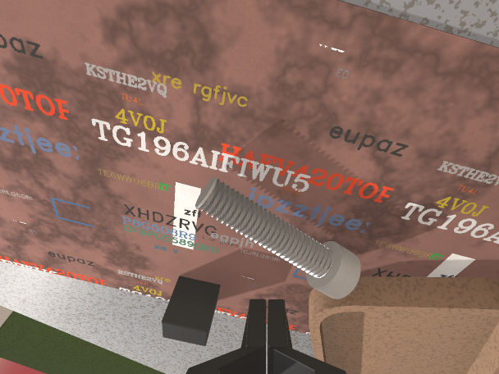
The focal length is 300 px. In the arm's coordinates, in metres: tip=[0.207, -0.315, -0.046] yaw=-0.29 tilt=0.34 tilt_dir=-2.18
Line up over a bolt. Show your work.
Bolt: pixel (283, 239)
Where the gripper would land: (275, 244)
Gap right in the picture ≈ 0.005 m
Gap up in the picture ≈ 0.002 m
Picture right, in the arm's axes = (cos(yaw), sin(yaw)) = (cos(-0.29), sin(-0.29)) = (0.958, -0.286)
Picture up, in the arm's axes = (-sin(yaw), cos(yaw)) = (0.286, 0.958)
Move = gap right * picture right + gap up * picture up = 0.005 * (0.958, -0.286) + 0.002 * (0.286, 0.958) = (0.005, 0.000) m
Goal = tip + move = (0.207, -0.315) + (0.005, 0.000) = (0.212, -0.315) m
Length of the move = sqrt(0.005^2 + 0.000^2) = 0.005 m
Lined up before the move (within 0.02 m)? 0.005 < 0.02, so yes
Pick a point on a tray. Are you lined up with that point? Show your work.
Tray: pixel (420, 334)
Where the gripper would land: (275, 244)
Gap right in the picture ≈ 0.121 m
Gap up in the picture ≈ -0.123 m
Picture right, in the arm's axes = (cos(yaw), sin(yaw)) = (cos(-0.29), sin(-0.29)) = (0.958, -0.286)
Picture up, in the arm's axes = (-sin(yaw), cos(yaw)) = (0.286, 0.958)
Move = gap right * picture right + gap up * picture up = 0.121 * (0.958, -0.286) + (-0.123) * (0.286, 0.958) = (0.081, -0.152) m
Goal = tip + move = (0.207, -0.315) + (0.081, -0.152) = (0.288, -0.467) m
Length of the move = sqrt(0.081^2 + (-0.152)^2) = 0.172 m
Lined up (within 0.02 m)? 0.172 >= 0.02, so no
